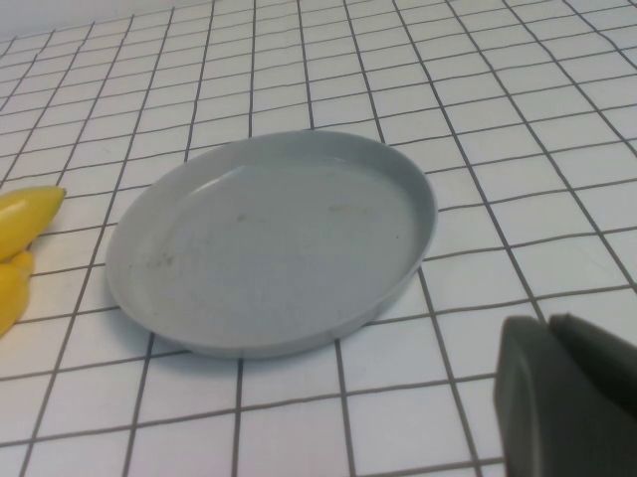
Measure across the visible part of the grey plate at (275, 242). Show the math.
Physical size ≈ 18.6 cm
Opposite edges: (109, 281), (436, 209)
Size in the image = sqrt((436 - 109)^2 + (281 - 209)^2) = 335 px
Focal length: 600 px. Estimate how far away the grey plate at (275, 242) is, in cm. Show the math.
Distance = focal length * physical size / size in the image = 600 * 18.6 / 335 = 33.3 cm
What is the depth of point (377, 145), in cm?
39.2
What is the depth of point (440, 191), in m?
0.376
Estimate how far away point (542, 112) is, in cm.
42.4
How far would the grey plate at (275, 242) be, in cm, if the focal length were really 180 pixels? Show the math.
Distance = focal length * physical size / size in the image = 180 * 18.6 / 335 = 10.0 cm
